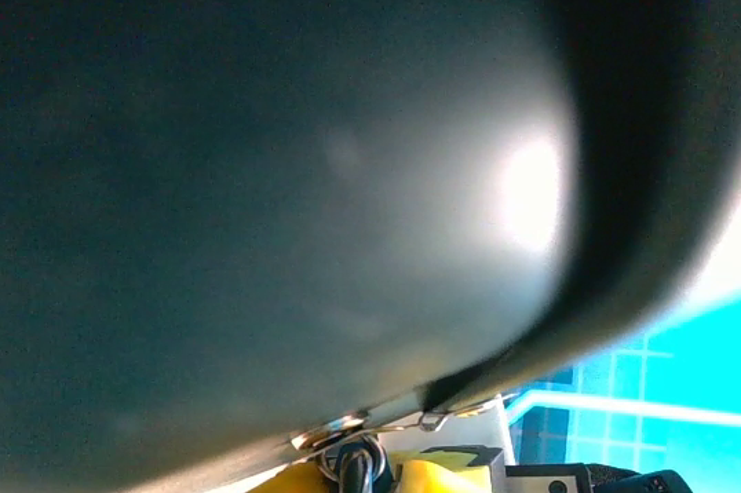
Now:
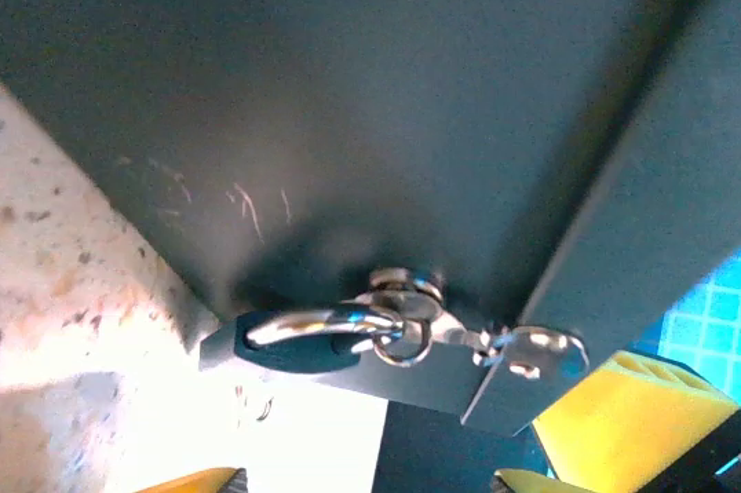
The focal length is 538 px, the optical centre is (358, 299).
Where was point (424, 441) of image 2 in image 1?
hidden
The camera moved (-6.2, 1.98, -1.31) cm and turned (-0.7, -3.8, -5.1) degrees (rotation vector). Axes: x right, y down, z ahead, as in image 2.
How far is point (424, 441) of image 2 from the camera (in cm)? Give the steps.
Same point in image 1: hidden, so can't triangulate
Depth ~ 66.6 cm
